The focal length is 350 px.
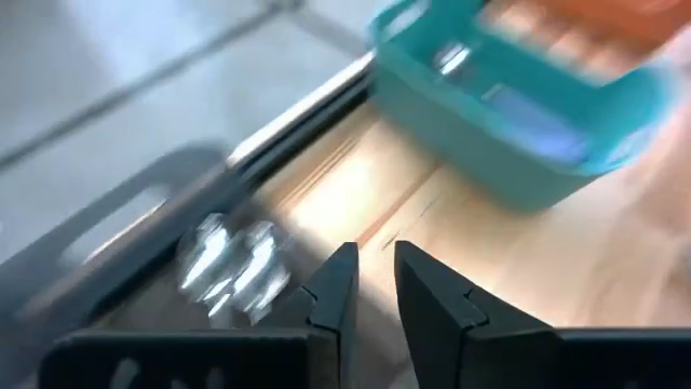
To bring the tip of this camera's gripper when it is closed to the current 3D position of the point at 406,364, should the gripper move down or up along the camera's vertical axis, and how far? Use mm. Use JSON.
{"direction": "down", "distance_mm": 84}

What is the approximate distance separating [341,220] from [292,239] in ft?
0.13

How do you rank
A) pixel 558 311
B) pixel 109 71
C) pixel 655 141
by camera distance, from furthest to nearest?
pixel 109 71, pixel 655 141, pixel 558 311

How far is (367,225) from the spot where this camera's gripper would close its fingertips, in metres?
0.16

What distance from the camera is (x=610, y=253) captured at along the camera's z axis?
0.847 ft

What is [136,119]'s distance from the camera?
4.588ft

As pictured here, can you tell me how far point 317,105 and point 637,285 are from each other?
0.909 ft

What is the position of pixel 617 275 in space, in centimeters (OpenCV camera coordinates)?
(19.4, 5.5, 25.0)

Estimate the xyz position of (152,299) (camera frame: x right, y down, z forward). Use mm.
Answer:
(-129, 67, 230)

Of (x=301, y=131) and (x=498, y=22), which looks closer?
(x=301, y=131)

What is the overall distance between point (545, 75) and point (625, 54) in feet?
0.47

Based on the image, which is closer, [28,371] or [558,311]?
[28,371]

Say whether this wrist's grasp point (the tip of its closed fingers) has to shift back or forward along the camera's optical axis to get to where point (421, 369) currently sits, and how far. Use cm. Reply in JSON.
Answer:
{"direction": "back", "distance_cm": 2.9}

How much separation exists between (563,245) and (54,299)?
13.00 inches

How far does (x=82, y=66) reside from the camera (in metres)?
1.55

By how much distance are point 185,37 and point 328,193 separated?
1.75 meters

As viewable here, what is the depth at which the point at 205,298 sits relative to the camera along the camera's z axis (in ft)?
0.75

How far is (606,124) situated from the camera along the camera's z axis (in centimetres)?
29.0

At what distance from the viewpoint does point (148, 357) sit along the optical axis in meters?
0.04

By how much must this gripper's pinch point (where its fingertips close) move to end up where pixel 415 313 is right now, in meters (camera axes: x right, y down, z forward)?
(0.006, 0.009, -0.026)

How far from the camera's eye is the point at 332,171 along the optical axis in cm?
28.9

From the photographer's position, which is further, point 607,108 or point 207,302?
point 607,108

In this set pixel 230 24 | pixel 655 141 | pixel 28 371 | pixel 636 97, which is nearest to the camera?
pixel 28 371

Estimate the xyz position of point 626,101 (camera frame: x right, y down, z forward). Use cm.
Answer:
(22.0, -7.7, 27.3)

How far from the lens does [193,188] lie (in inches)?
8.51

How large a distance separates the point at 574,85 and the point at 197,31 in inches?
71.13

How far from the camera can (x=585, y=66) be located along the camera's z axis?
1.198 ft
